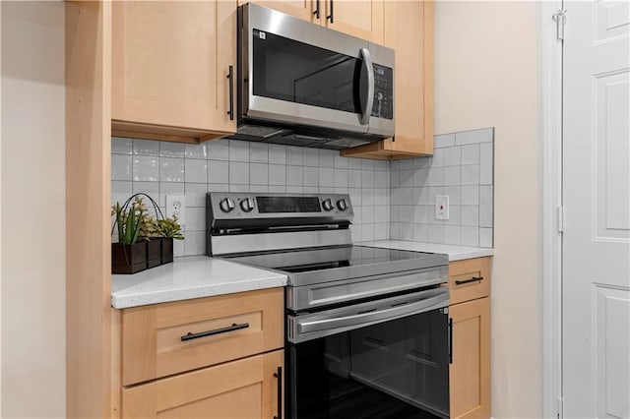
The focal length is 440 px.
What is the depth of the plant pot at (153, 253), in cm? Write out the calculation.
Opposite edges: (153, 237), (153, 267)
Physical span ≈ 10.0 cm
Span in the image = 267 - 237 = 30 px
Depth = focal length * physical span / span in the image = 440 * 10.0 / 30 = 146.7 cm
